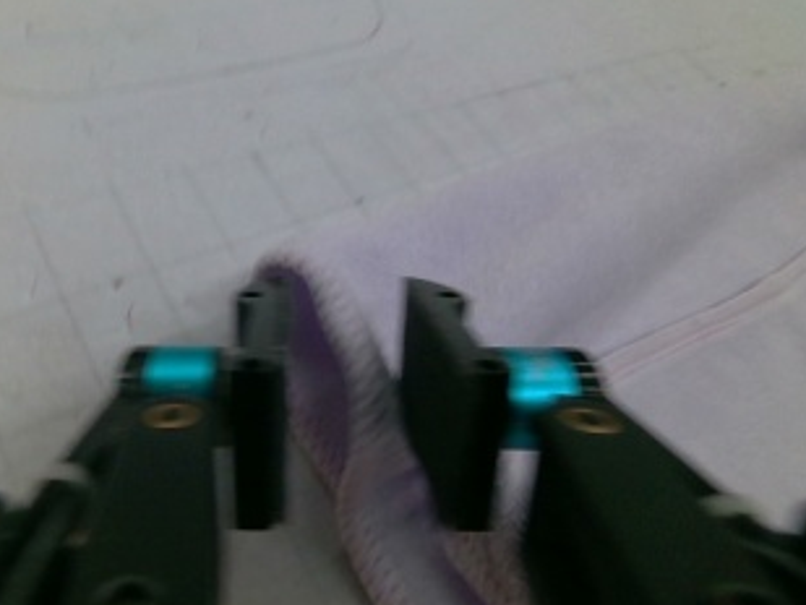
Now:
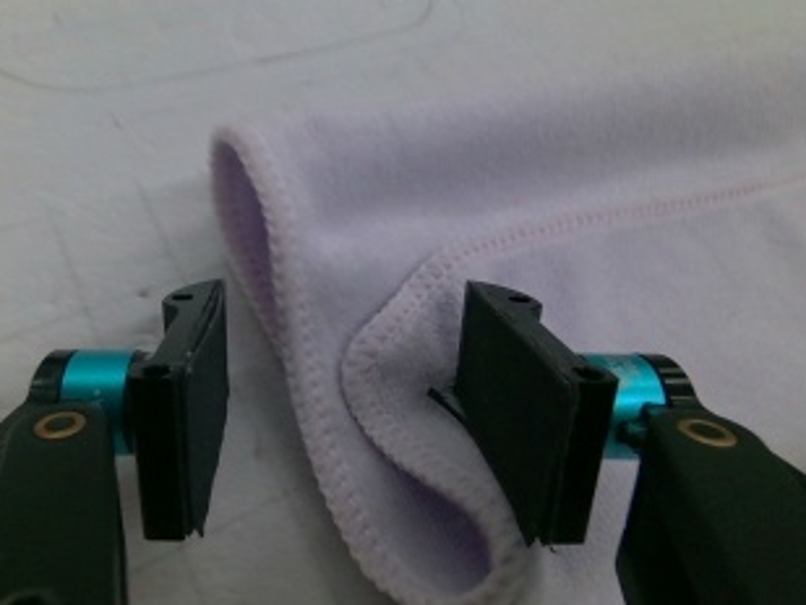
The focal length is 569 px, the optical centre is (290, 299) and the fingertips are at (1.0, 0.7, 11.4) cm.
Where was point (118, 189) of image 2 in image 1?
[90, 187]
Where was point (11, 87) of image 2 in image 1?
out of view
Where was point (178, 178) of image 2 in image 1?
[148, 177]
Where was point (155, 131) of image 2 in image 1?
[124, 134]
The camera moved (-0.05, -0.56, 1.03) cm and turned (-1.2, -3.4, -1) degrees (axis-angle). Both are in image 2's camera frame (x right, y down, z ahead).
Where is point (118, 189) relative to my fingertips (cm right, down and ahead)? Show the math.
Same point in image 1: (90, 187)
Lens distortion: small
Without the rotation = (90, 187) rotated by (1.2, 3.4, 1) degrees = (128, 174)
Shift in y = 174 − 189 = -15 px
Pixels from centre = 174 − 299 = -125 px
Depth = (focal length × move down − pixels from centre × move ahead) ÷ shift = (569 × (-0.56) − (-125) × 1.03) ÷ (-15) = (-318.64 − (-128.75)) ÷ (-15) = -189.89 ÷ (-15) = 12.7 cm
Right of the camera = (x − centre x) × depth ÷ focal length = (118 − 290) × 12.7 ÷ 569 = -3.8 cm
Down from the camera = (y − centre y) × depth ÷ focal length = (189 − 299) × 12.7 ÷ 569 = -2.5 cm
From the fingertips = (right, down, depth) − fingertips = (-3.8, -2.5, 12.7) − (1.0, 0.7, 11.4) = (-4.8, -3.2, 1.3) cm
Would closing now pinch that exact spot? no
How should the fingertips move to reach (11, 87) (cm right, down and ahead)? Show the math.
Same point in image 1: out of view, so can't triangulate
Depth ≈ 13.5 cm
Right of the camera = (x − centre x) × depth ÷ focal length = (11 − 290) × 13.5 ÷ 569 = -6.6 cm
Down from the camera = (y − centre y) × depth ÷ focal length = (87 − 299) × 13.5 ÷ 569 = -5.0 cm
From the fingertips = (right, down, depth) − fingertips = (-6.6, -5.0, 13.5) − (1.0, 0.7, 11.4) = (-7.6, -5.7, 2.1) cm
Would closing now pinch that exact spot? no
